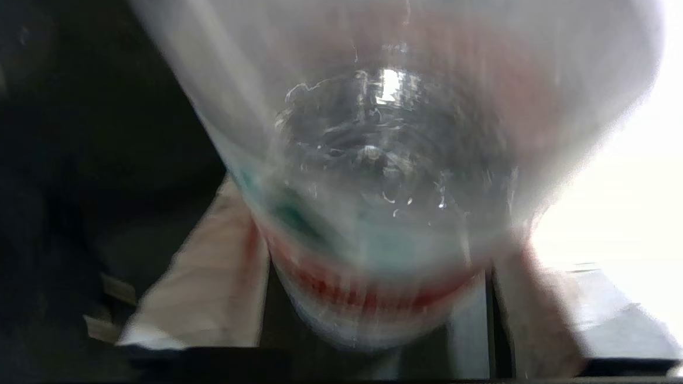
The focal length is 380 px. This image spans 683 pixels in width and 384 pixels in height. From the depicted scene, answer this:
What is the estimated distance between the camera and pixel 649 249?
14.0cm

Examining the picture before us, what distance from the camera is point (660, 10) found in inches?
6.78

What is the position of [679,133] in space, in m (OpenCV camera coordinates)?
(0.140, -0.024, 0.153)

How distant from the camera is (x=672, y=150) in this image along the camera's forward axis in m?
0.15

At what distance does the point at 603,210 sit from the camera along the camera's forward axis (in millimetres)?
145

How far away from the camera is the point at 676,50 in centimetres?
16.5

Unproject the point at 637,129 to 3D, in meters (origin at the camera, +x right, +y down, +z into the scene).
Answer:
(0.125, -0.026, 0.155)

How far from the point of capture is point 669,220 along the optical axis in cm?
14.3

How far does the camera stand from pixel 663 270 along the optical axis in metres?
0.14

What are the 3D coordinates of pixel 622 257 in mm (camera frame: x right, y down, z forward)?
(105, 25, 139)

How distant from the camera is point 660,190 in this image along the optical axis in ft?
0.48

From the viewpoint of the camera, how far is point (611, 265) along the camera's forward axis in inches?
5.60
